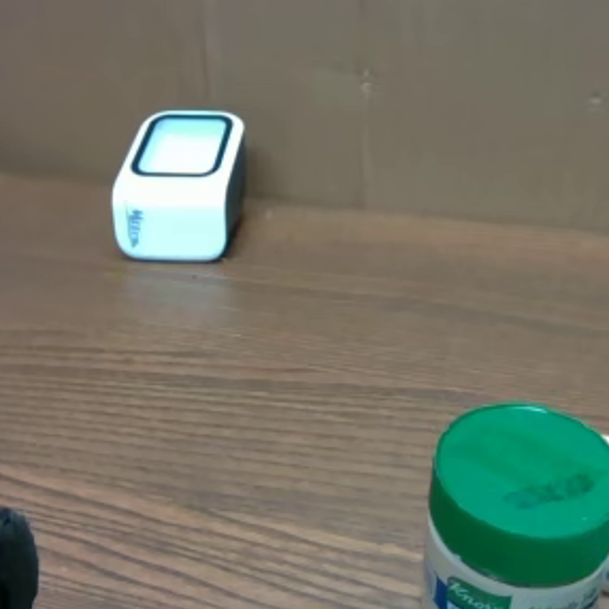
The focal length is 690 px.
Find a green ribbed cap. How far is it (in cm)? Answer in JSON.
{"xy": [527, 490], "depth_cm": 22.7}
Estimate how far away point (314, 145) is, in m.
0.63
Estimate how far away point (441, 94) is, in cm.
58.0
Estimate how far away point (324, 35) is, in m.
0.58
